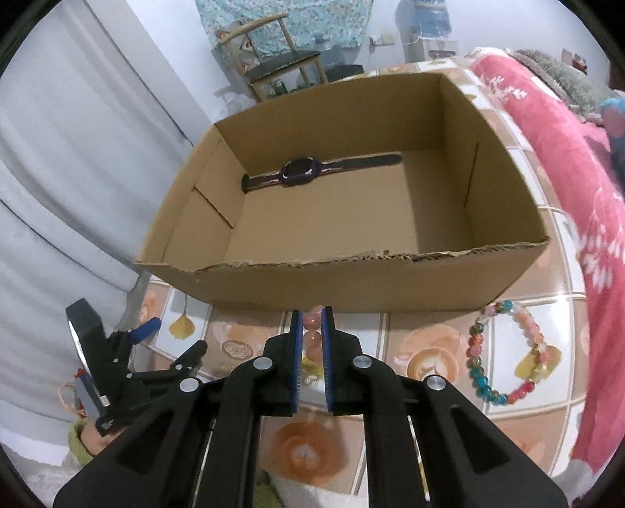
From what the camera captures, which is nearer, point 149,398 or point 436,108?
point 149,398

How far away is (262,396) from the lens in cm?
6.7

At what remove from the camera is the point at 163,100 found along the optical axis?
115.6 cm

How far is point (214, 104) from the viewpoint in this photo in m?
1.35

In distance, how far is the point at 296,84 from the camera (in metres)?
1.49

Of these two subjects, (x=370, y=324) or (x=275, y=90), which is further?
(x=275, y=90)

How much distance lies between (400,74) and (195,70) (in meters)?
1.68

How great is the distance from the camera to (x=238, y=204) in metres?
0.33

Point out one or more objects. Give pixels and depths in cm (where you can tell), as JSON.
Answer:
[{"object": "pink bead bracelet", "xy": [313, 317]}, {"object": "watch", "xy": [298, 170], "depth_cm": 30.6}, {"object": "multicoloured bracelet", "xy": [504, 351]}, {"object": "cardboard box", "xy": [351, 285], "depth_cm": 14.2}]

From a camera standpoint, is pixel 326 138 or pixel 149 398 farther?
pixel 326 138

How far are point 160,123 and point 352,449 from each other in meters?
1.83

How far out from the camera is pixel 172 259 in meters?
0.22

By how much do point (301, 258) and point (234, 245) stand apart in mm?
101

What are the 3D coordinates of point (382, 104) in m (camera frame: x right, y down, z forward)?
(0.084, -0.177, 0.227)

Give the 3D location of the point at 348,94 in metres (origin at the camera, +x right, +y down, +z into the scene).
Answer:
(0.044, -0.186, 0.226)

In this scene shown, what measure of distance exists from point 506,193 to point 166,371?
32.1 cm

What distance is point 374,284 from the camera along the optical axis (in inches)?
5.41

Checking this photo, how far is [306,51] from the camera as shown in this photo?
973mm
